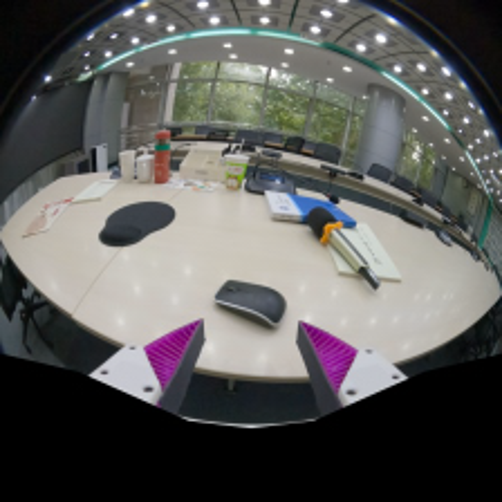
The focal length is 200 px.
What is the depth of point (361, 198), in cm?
223.1
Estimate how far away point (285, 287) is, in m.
0.34
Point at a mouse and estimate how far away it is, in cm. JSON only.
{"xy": [263, 305], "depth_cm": 26.9}
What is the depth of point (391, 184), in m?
3.17
